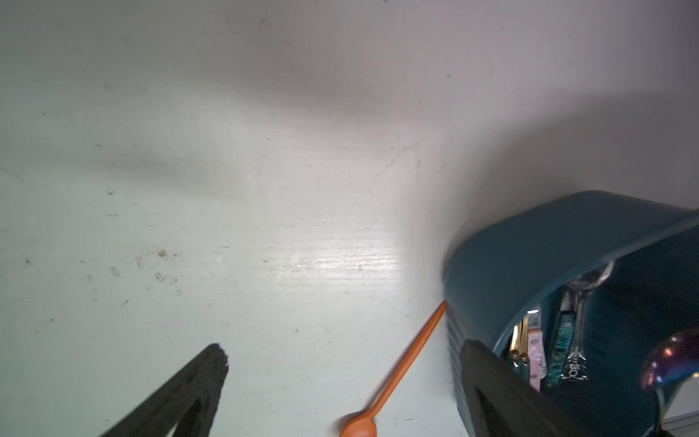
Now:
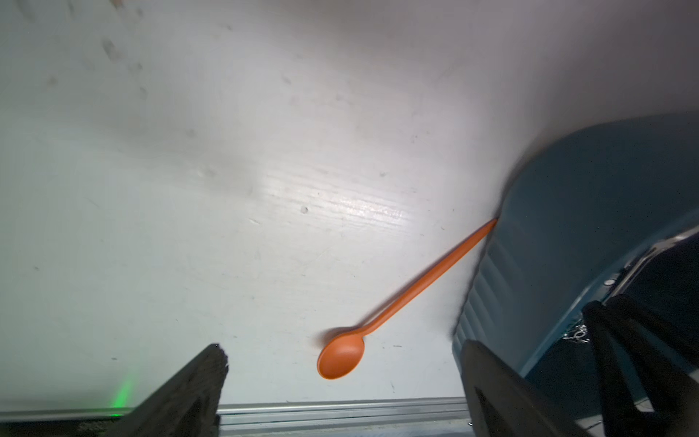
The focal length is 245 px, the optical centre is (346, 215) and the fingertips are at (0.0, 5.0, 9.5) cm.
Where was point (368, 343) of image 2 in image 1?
[380, 423]
